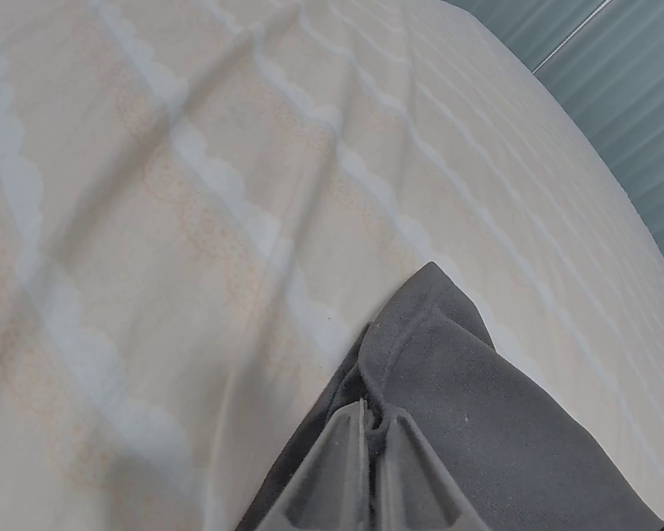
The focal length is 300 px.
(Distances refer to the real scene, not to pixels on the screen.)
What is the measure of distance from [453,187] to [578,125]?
4.741ft

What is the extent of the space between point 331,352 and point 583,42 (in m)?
1.608

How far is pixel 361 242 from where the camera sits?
144mm

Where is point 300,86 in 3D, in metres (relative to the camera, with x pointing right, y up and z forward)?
(-0.021, 0.108, 0.168)

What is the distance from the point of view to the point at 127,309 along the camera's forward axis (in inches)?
3.49

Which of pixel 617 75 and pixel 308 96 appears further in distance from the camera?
pixel 617 75

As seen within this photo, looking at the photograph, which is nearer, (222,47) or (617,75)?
(222,47)

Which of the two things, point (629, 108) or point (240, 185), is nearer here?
point (240, 185)

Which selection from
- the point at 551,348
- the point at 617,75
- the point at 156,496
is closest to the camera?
the point at 156,496

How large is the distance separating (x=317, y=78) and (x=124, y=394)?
0.640 ft

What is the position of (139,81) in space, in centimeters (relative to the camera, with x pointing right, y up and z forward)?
(-9.5, 8.7, 12.0)

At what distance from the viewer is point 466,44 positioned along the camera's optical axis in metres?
0.476

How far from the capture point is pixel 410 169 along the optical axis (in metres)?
0.182

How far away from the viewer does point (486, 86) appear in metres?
0.376

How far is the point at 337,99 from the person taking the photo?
0.579 ft

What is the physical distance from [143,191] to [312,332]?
0.277ft

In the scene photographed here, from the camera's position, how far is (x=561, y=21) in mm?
841

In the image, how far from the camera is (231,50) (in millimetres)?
157

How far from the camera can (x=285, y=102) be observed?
15.7cm

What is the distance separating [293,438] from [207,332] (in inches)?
1.77

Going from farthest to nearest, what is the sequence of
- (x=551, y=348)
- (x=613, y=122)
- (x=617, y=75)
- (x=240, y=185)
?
(x=613, y=122)
(x=617, y=75)
(x=551, y=348)
(x=240, y=185)

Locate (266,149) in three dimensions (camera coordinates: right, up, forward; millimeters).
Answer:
(-33, 55, 140)

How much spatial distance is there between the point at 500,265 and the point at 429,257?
6.6 cm
